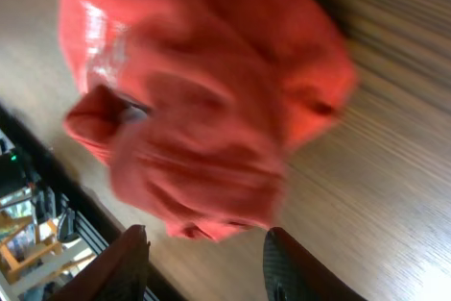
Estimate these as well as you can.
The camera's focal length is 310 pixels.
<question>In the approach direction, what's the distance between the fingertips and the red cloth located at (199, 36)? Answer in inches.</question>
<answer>The red cloth located at (199, 36): 3.2 in.</answer>
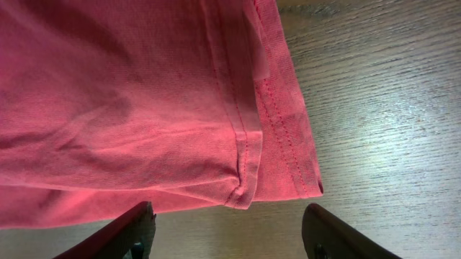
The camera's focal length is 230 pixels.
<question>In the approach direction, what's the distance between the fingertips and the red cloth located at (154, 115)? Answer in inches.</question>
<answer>The red cloth located at (154, 115): 1.6 in.</answer>
